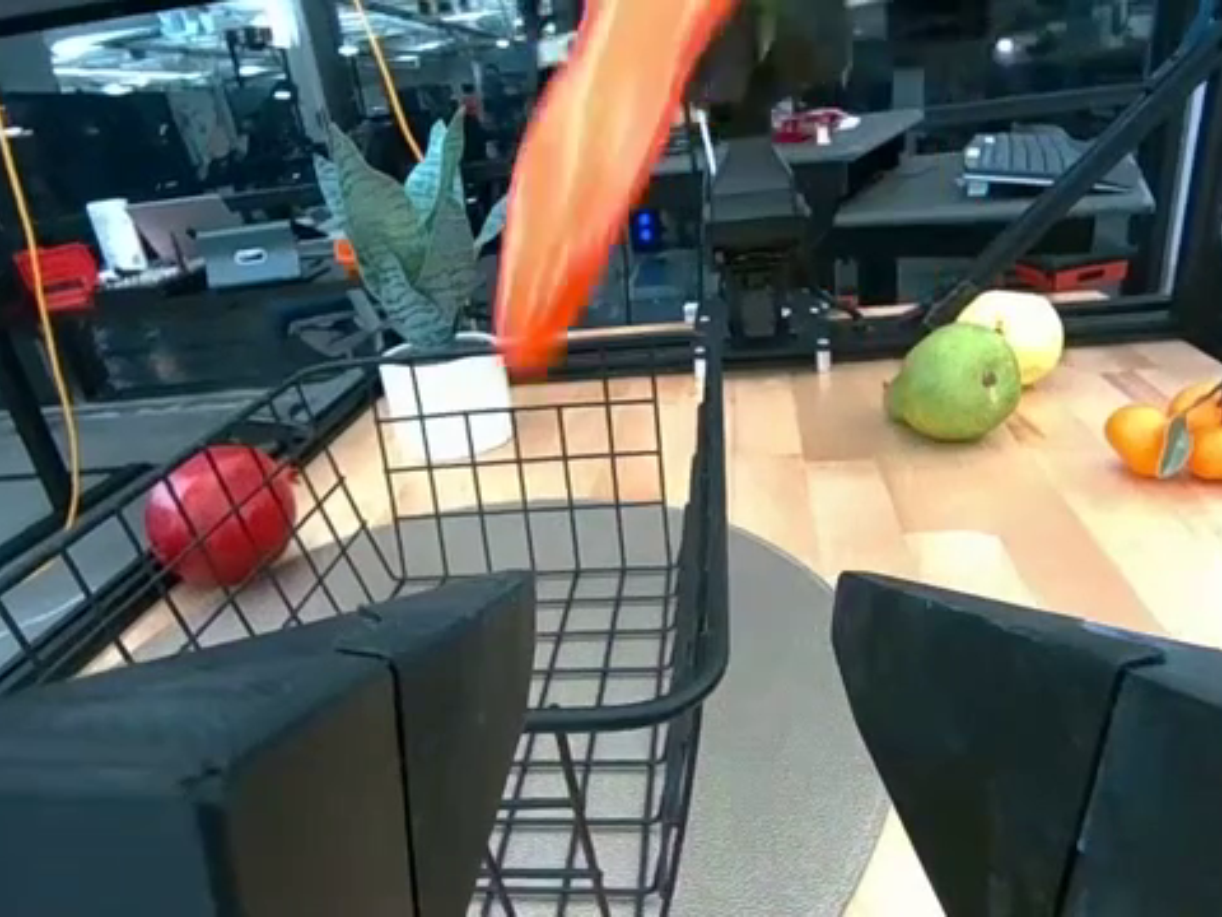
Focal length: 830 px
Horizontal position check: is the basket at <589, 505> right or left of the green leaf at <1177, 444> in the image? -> left
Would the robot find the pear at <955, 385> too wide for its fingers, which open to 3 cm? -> yes
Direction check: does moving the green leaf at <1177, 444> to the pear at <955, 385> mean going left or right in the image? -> left
